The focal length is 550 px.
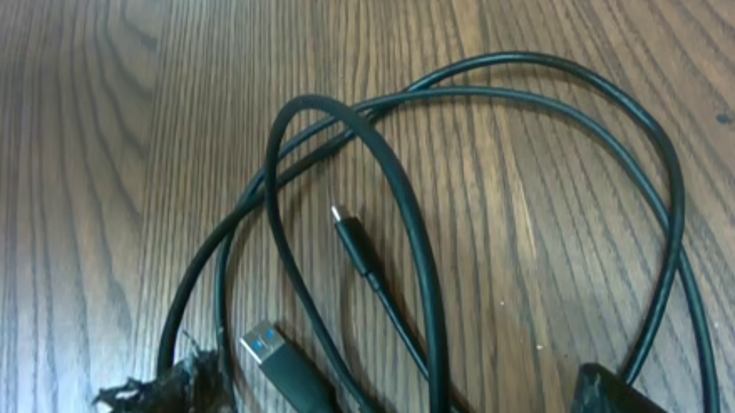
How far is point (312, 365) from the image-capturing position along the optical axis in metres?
0.205

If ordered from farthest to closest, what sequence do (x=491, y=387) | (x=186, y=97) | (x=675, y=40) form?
(x=186, y=97) > (x=675, y=40) > (x=491, y=387)

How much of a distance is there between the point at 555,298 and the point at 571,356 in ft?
0.067

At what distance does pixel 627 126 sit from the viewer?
20.4cm

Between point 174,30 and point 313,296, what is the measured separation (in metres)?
0.160

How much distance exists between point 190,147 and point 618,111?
0.607 feet

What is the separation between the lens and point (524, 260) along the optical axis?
19.7cm

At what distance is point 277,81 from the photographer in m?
0.252

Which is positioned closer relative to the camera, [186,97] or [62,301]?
[62,301]

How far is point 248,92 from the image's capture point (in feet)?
0.833

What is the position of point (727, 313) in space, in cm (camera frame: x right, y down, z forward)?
(12.0, 3.6, 17.4)

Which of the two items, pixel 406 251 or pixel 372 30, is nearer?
pixel 406 251

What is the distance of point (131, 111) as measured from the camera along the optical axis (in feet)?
0.880

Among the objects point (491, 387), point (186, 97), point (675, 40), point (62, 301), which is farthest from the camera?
point (186, 97)

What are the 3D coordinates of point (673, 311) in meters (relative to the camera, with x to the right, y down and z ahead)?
(0.104, 0.036, 0.178)

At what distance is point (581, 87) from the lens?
21.3cm

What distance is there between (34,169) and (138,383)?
12.3cm

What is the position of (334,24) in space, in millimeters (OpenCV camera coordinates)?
(-15, -86, 255)

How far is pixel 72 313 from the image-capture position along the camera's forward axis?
9.38 inches

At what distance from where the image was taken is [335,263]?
215 millimetres

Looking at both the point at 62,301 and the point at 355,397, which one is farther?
the point at 62,301

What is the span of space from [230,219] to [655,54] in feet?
0.612

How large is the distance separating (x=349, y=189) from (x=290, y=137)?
0.125ft
